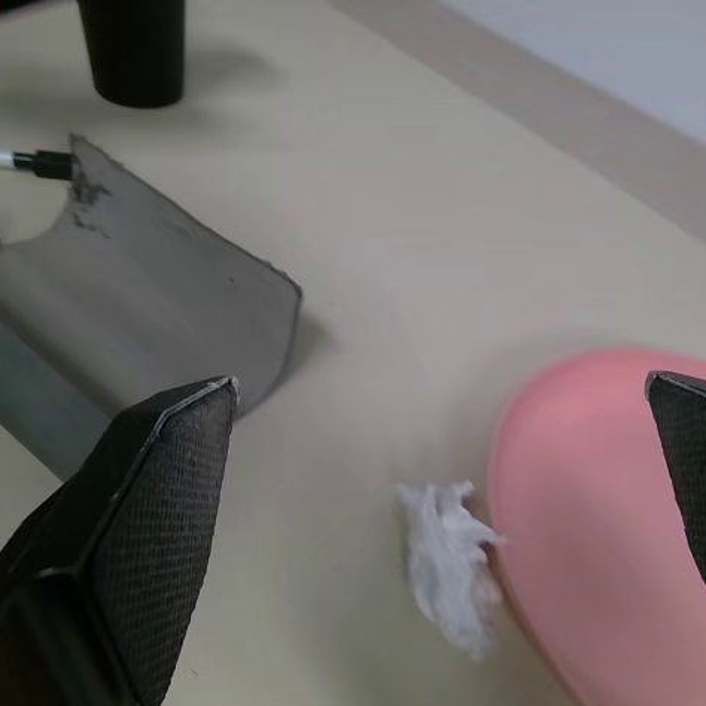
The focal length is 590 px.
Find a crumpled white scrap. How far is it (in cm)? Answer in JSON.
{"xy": [452, 563], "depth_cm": 20.6}
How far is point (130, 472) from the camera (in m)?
0.06
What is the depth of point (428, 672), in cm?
18.9
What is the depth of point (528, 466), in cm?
24.7
